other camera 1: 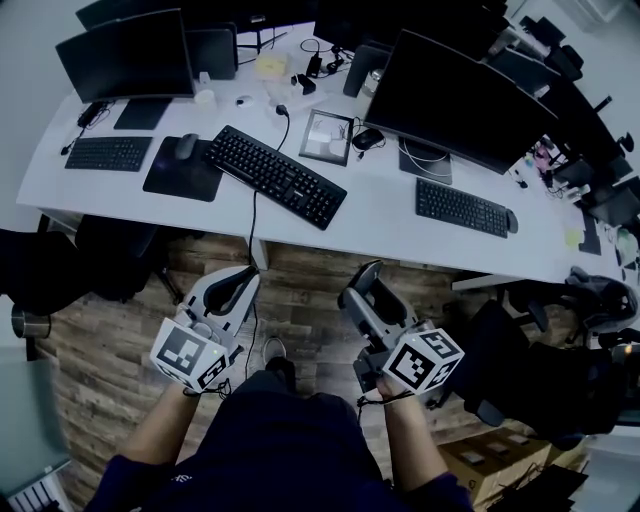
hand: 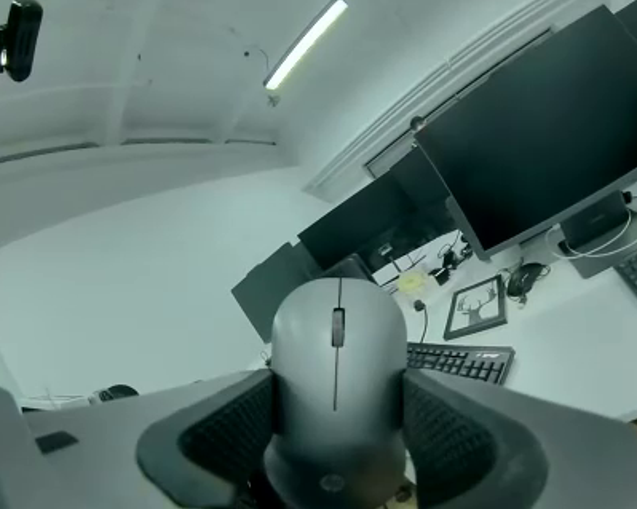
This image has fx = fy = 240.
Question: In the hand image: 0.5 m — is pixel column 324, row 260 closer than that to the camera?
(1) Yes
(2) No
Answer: 2

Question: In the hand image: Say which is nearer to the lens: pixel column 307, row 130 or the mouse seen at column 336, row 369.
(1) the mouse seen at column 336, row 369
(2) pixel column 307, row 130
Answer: 1

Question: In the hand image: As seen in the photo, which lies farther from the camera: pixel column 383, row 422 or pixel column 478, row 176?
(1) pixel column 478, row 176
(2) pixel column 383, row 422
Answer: 1

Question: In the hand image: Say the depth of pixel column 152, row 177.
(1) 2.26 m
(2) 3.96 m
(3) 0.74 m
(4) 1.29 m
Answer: 1

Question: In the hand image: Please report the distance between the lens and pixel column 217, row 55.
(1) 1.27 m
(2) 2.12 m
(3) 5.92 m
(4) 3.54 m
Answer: 2

